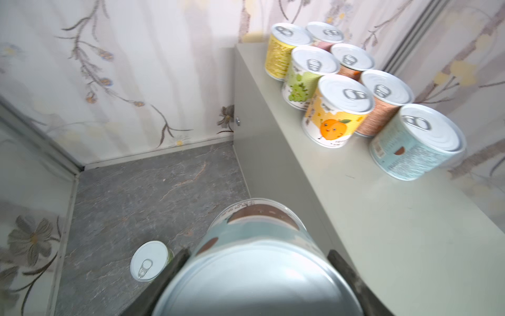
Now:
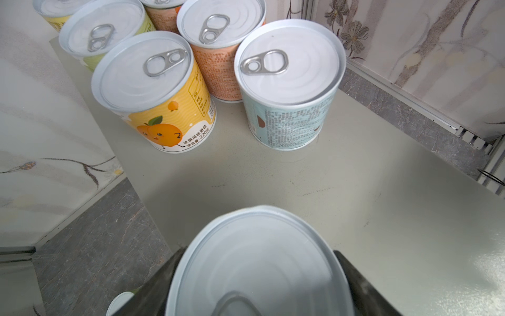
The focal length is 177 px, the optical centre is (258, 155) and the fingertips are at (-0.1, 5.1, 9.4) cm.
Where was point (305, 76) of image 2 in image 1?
[441, 139]
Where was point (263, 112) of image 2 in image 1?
[412, 145]
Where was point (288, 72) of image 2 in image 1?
[431, 132]
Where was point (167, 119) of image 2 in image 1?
[350, 123]
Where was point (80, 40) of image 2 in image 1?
[302, 61]
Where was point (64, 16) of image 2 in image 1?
[288, 44]
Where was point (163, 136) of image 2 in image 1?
[334, 131]
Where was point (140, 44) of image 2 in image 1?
[340, 79]
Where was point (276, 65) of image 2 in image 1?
[423, 126]
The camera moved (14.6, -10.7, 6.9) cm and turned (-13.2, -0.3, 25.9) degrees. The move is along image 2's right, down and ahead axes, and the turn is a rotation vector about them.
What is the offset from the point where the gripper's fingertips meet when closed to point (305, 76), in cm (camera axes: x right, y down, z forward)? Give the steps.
In image 1: (441, 139)
Lens distortion: small
With the camera's turn undone = (441, 139) rotated by (13.2, 0.3, -25.9) degrees = (425, 7)
Shift in x = 425 − 305 = 120 px
Pixels from centre = 425 − 258 = 167 px
Depth = (focal length × move right − pixels from centre × move ahead) ÷ shift = (177 × 14.6 − 167 × 6.9) ÷ 120 = (2584.2 − 1152.3) ÷ 120 = 1431.9 ÷ 120 = 11.9 cm
Right of the camera ≈ 3.2 cm
Down from the camera ≈ -5.0 cm
Offset = (right, down, depth) − fingertips = (3.2, -5.0, 11.9) − (-0.1, 5.1, 9.4) = (3.3, -10.1, 2.5) cm
Would closing now pinch that exact spot? no
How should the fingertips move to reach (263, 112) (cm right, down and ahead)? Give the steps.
In image 1: (412, 145)
Lens distortion: small
With the camera's turn undone = (412, 145) rotated by (13.2, 0.3, -25.9) degrees = (396, 29)
Shift in x = 396 − 263 = 133 px
Pixels from centre = 396 − 258 = 138 px
Depth = (focal length × move right − pixels from centre × move ahead) ÷ shift = (177 × 14.6 − 138 × 6.9) ÷ 133 = (2584.2 − 952.2) ÷ 133 = 1632 ÷ 133 = 12.3 cm
Right of the camera ≈ 0.4 cm
Down from the camera ≈ -2.8 cm
Offset = (right, down, depth) − fingertips = (0.4, -2.8, 12.3) − (-0.1, 5.1, 9.4) = (0.5, -7.9, 2.9) cm
Would closing now pinch that exact spot? no
